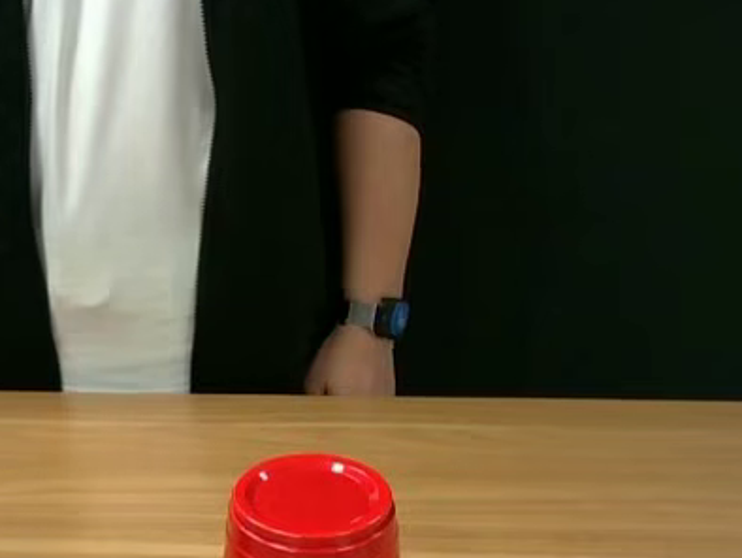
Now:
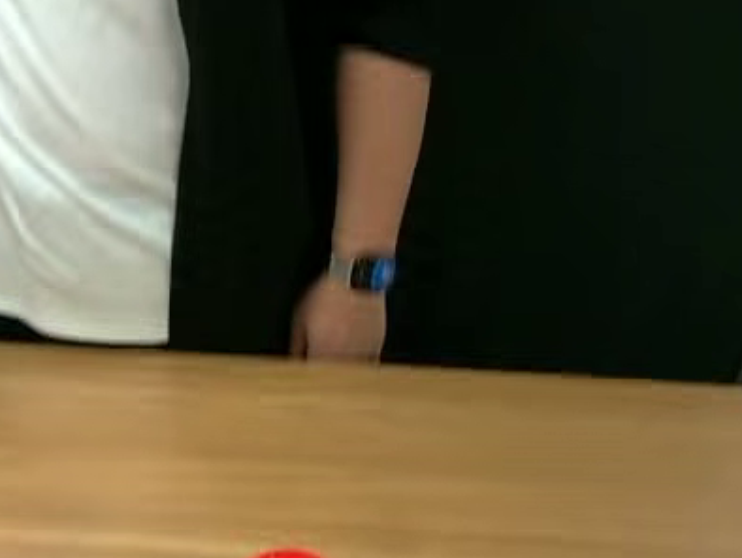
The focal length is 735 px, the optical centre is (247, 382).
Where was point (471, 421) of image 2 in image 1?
[512, 437]
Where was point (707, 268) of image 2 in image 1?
[735, 344]
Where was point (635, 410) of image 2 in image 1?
[697, 423]
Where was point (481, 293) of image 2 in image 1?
[501, 377]
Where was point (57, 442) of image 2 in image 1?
[38, 465]
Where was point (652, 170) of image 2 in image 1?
[662, 239]
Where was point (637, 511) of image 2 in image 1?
[727, 507]
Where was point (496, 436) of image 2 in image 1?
[542, 448]
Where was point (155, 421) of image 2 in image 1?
[151, 446]
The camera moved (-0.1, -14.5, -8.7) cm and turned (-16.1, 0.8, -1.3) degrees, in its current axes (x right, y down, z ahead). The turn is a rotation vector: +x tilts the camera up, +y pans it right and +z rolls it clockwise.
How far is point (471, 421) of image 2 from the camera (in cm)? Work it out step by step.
In image 1: (512, 437)
Lens distortion: small
Without the rotation = (512, 437) rotated by (16.1, -0.8, 1.3) degrees = (506, 234)
Parallax in y = 234 − 421 = -187 px
Pixels from centre = 234 − 382 = -148 px
Depth = (focal length × move down − pixels from centre × move ahead) / parallax = (735 × (-14.5) − (-148) × (-8.7)) / (-187) = (-10657.5 − 1287.6) / (-187) = -11945.1 / (-187) = 63.9 cm
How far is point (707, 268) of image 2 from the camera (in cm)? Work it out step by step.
In image 1: (735, 344)
Lens distortion: too large to triangulate
Depth ≈ 101.9 cm
